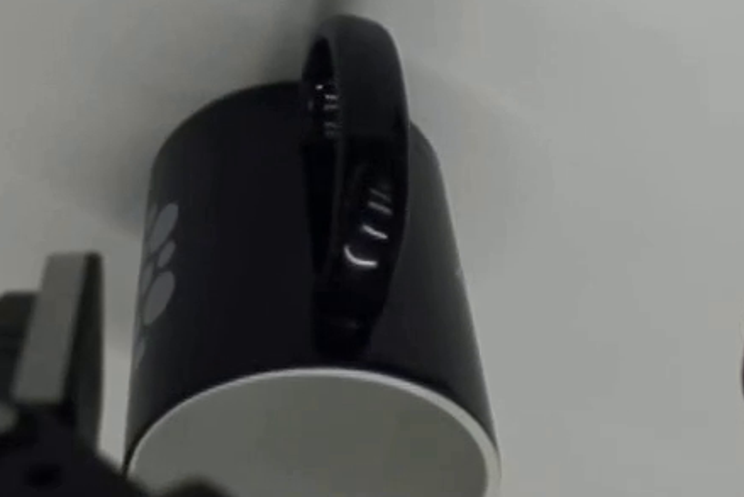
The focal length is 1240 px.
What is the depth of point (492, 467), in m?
0.269
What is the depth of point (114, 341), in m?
0.405
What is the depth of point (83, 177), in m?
0.357
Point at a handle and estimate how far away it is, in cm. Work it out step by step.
Location: (355, 146)
Endpoints: (353, 17), (360, 339)
Size in pixels = sqrt((360 - 353)^2 + (339 - 17)^2) = 322 px
Real size ≈ 7.0 cm
Distance = focal length * real size / size in pixels = 1240 * 7.0 / 322 = 27.0 cm
